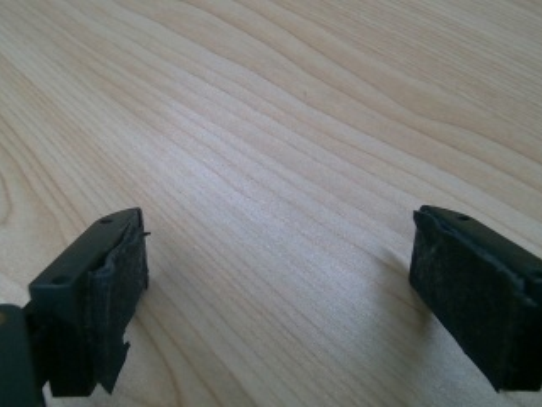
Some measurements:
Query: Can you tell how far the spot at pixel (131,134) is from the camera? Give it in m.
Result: That's 0.127 metres.
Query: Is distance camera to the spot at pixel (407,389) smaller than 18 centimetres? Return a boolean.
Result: true
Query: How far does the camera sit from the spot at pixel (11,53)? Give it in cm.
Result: 14.4 centimetres from the camera.
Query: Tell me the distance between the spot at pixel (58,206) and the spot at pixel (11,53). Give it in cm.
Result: roughly 8.1 centimetres
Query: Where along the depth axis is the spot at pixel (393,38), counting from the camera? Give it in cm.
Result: 15.9 centimetres or so.
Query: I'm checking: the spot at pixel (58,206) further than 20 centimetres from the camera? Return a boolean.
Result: false
